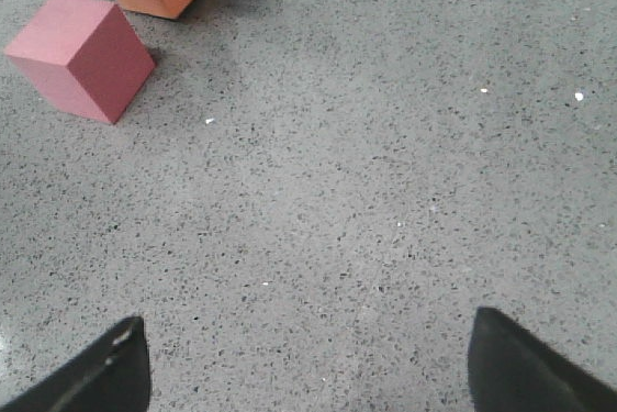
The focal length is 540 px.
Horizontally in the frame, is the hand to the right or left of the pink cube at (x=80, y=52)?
right
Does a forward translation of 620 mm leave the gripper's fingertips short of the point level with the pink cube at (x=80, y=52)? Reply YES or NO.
NO
